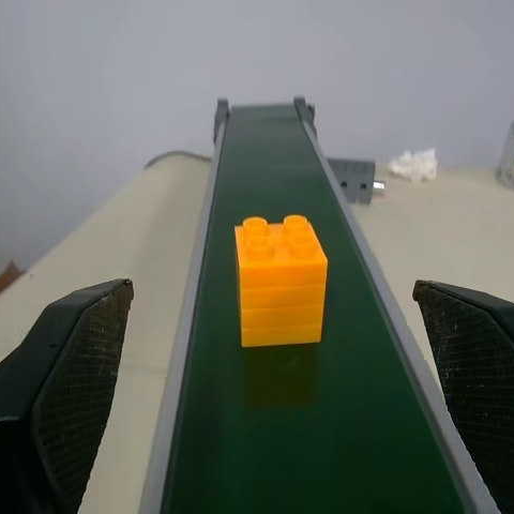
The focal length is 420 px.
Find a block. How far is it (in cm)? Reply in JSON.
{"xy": [301, 334], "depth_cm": 14.1}
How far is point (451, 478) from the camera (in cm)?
10.3
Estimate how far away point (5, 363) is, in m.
0.06
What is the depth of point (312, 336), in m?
0.14
